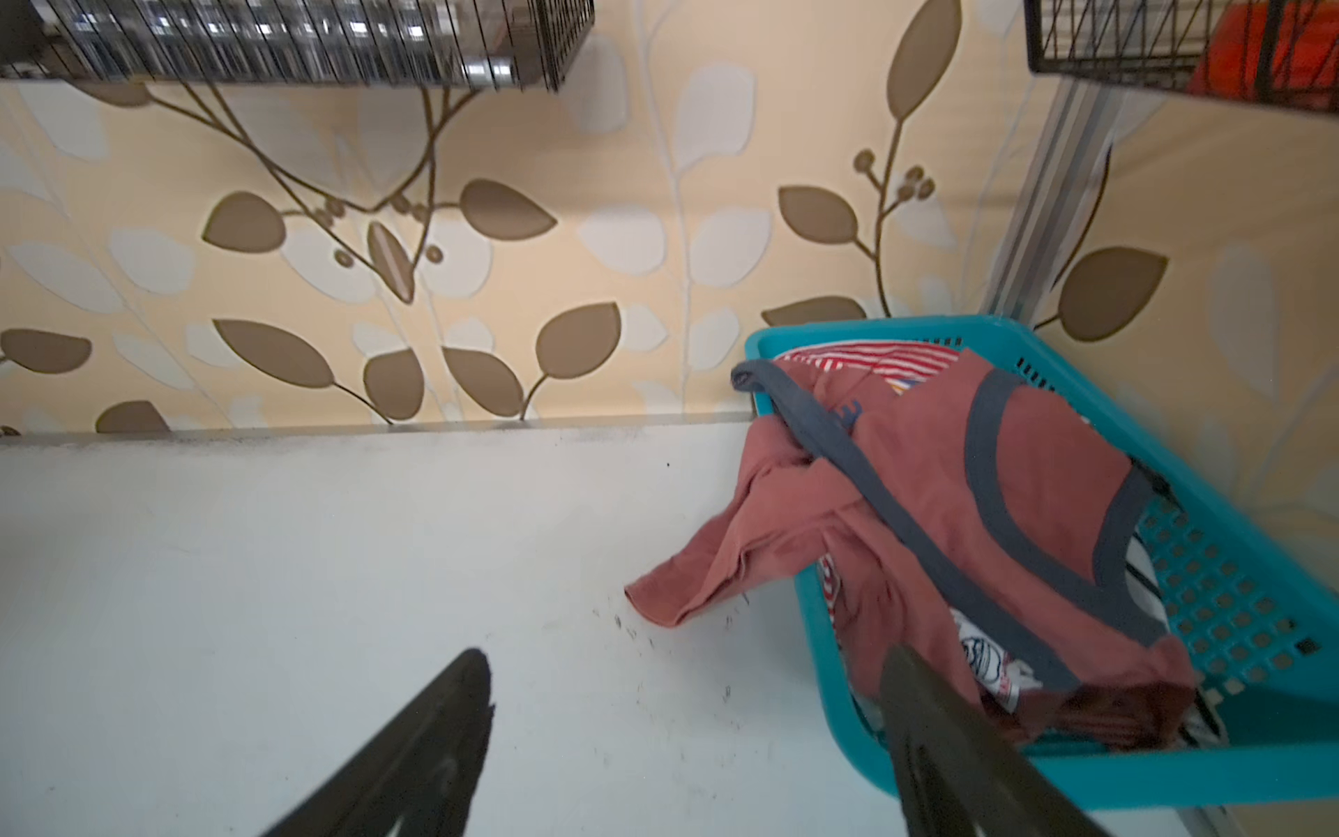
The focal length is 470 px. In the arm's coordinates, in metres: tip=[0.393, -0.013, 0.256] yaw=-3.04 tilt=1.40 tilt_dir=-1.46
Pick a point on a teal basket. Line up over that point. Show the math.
Teal basket: at (1231, 579)
Where the gripper would land: below the picture
Offset right in the picture: about 0.296 m
Offset up in the picture: about 0.112 m
Picture right, in the arm's axes = (cos(yaw), sin(yaw)) = (cos(-3.04), sin(-3.04)) = (-0.995, -0.101)
Picture up, in the arm's axes = (-sin(yaw), cos(yaw)) = (0.101, -0.995)
Move = offset right * picture right + offset up * picture up = 0.296 * (-0.995, -0.101) + 0.112 * (0.101, -0.995) = (-0.283, -0.141) m
Target = tip + move = (0.393, -0.013) + (-0.283, -0.141) = (0.110, -0.154) m
Distance to move = sqrt((-0.283)^2 + (-0.141)^2) = 0.316 m
Lined up already (within 0.02 m)? 0.316 >= 0.02, so no
